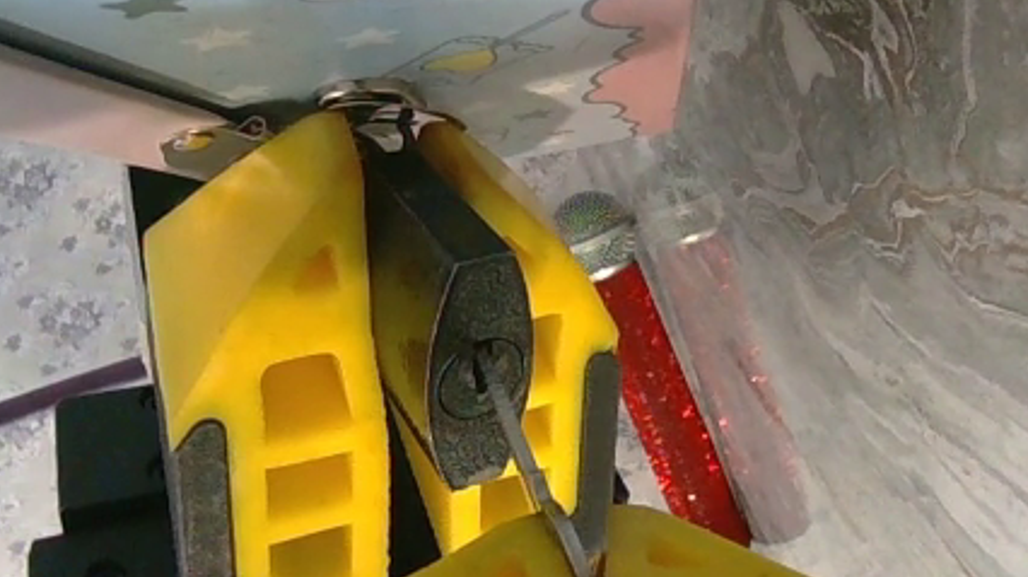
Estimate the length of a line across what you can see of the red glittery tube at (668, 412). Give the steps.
Physical size ≈ 3.6 cm
Edge pixels: (636, 425), (694, 402)
Size in pixels = √((694 - 636)² + (425 - 402)²) = 62 px
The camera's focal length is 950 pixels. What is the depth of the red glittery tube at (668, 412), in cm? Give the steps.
Distance from the camera = focal length · physical size / size in pixels = 950 · 3.6 / 62 = 55.2 cm
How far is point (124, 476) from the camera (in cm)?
15.8
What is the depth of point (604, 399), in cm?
12.8
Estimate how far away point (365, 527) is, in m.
0.118
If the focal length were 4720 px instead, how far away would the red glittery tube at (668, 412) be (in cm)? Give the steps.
Distance from the camera = focal length · physical size / size in pixels = 4720 · 3.6 / 62 = 274.1 cm
